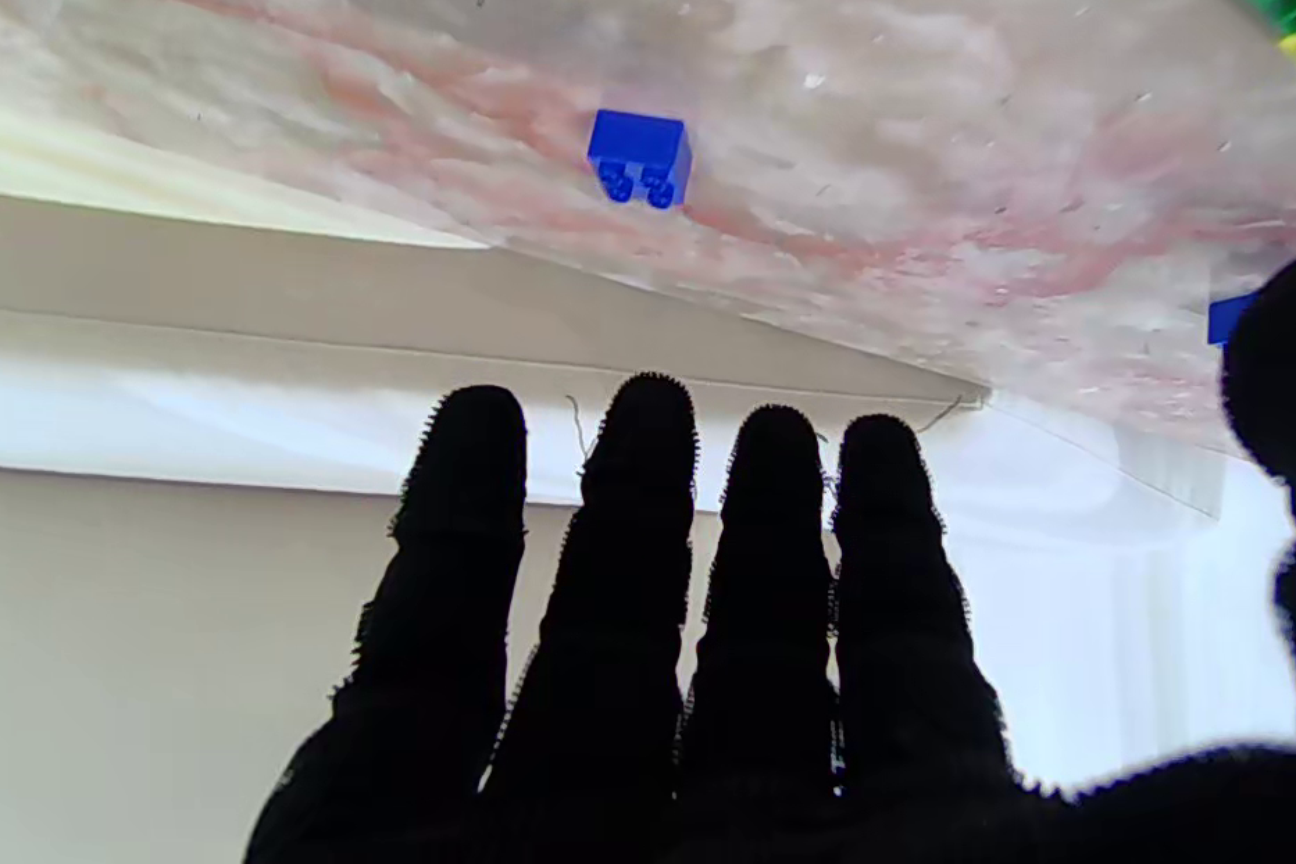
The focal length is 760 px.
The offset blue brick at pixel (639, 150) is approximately 4 cm in width.
